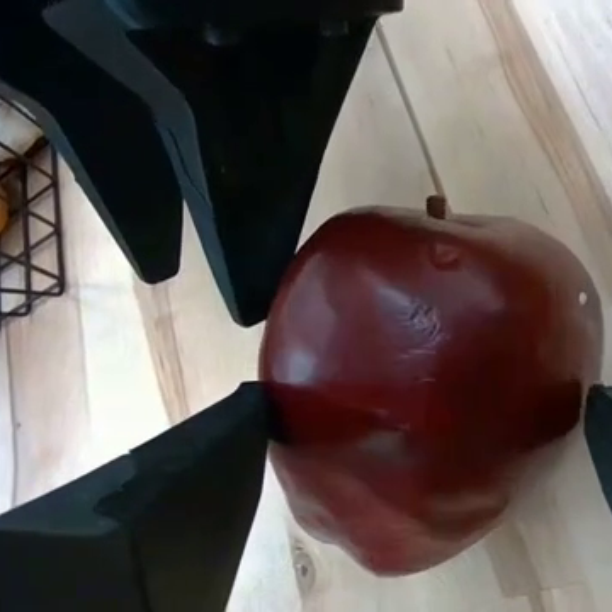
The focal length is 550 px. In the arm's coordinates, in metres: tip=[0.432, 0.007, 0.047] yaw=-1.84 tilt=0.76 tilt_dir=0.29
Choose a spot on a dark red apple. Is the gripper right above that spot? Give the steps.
Dark red apple: at (422, 383)
Going straight down, the gripper lands at: (431, 406)
Error right in the image ≈ 0.007 m
Error up in the image ≈ 0.002 m
Image right, in the arm's axes = (cos(yaw), sin(yaw)) = (cos(-1.84), sin(-1.84)) = (-0.266, -0.964)
Image up, in the arm's axes = (-sin(yaw), cos(yaw)) = (0.964, -0.266)
Move = error right × image right + error up × image up = 0.007 × (-0.266, -0.964) + 0.002 × (0.964, -0.266) = (0.000, -0.007) m
Target = tip + move = (0.432, 0.007) + (0.000, -0.007) = (0.432, 0.000) m
Length of the move = √(0.000² + (-0.007)²) = 0.007 m
Lined up (within 0.02 m)? 0.007 < 0.02, so yes
